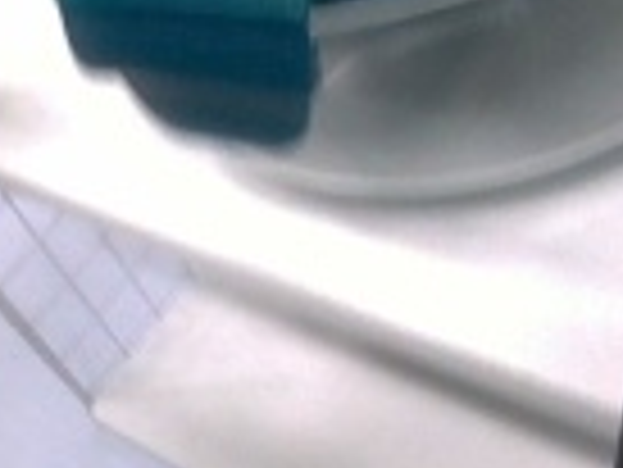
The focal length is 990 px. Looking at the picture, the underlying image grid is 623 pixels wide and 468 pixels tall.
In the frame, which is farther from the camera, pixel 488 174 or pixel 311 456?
pixel 311 456

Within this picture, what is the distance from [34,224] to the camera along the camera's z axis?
0.552 meters

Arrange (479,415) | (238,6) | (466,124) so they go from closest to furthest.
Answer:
(238,6), (466,124), (479,415)

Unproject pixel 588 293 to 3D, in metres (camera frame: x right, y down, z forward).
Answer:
(0.045, 0.010, 0.172)

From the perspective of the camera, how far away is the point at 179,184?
22.4cm

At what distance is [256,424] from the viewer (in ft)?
1.311

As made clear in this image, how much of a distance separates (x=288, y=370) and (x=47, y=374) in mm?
134

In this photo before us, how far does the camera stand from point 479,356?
170mm

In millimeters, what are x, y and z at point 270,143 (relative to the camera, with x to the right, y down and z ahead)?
(-7, -14, 159)

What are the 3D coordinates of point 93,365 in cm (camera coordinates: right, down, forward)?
(-10.6, 6.4, 46.7)

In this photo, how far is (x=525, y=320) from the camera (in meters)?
0.172

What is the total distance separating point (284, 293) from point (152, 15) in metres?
0.067

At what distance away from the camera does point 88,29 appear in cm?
16.0

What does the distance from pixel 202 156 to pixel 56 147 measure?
0.047m

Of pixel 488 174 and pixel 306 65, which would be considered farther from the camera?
pixel 488 174

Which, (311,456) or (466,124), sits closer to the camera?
(466,124)

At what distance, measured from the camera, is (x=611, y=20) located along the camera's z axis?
0.167 meters

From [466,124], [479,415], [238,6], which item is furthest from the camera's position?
[479,415]

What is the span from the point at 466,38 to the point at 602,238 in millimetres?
43

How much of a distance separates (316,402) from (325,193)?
0.207 metres

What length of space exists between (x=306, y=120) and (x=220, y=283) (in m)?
0.311

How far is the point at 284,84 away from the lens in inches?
5.79

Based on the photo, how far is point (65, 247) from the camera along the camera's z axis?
530 mm
